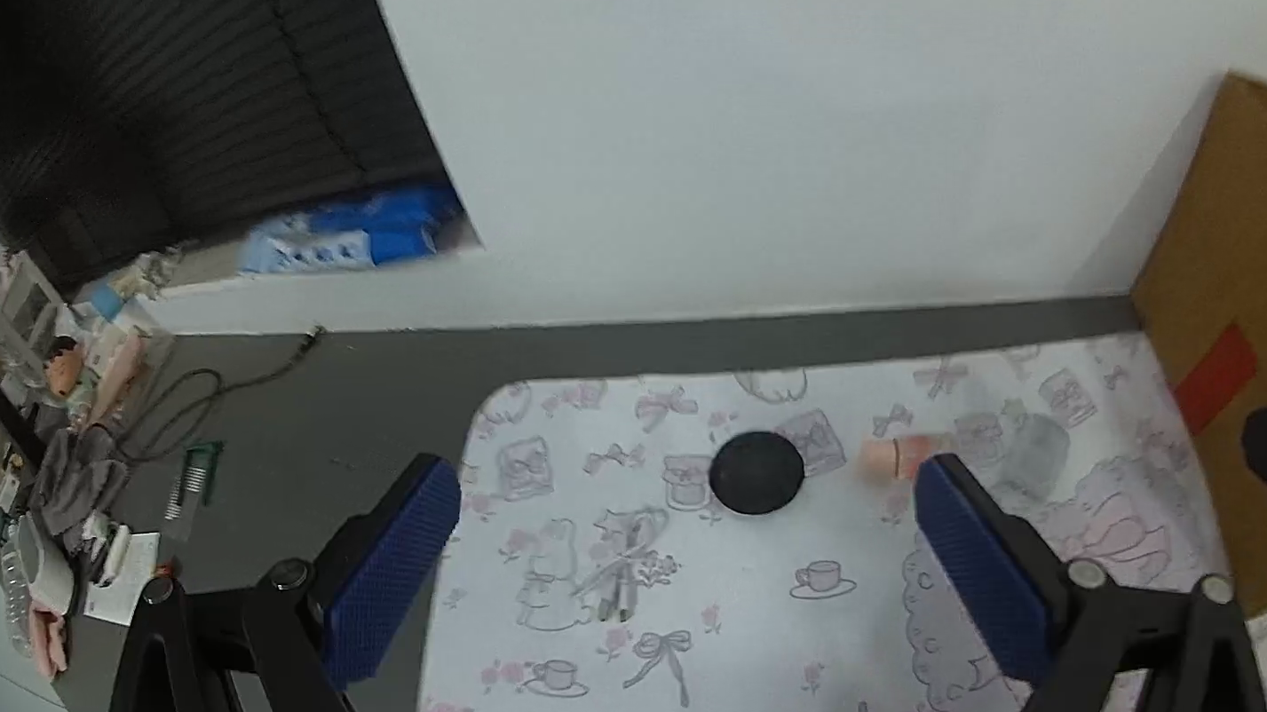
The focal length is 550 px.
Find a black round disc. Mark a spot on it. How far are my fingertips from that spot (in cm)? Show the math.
Where the fingertips would meet: at (687, 440), depth ≈ 13.1 cm
Black round disc: at (756, 474), depth ≈ 29.7 cm
Forward = object depth - fingertip depth = 29.7 - 13.1 = 16.6 cm
Right of the fingertips ≈ 3.9 cm
Down from the fingertips ≈ 6.5 cm
Distance = sqrt(forward^2 + right^2 + down^2) = sqrt(16.6^2 + 3.9^2 + 6.5^2) = 18.2 cm
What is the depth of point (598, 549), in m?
0.290
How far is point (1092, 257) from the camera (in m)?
0.333
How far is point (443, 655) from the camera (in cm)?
24.7
